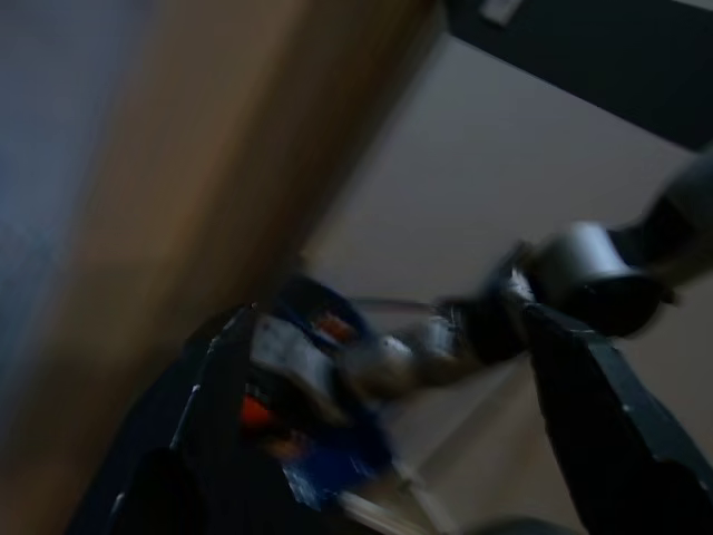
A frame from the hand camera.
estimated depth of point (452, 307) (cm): 34.2
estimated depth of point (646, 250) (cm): 28.6
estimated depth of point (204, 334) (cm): 9.0
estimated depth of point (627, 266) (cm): 27.4
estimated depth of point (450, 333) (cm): 33.3
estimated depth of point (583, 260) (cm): 28.1
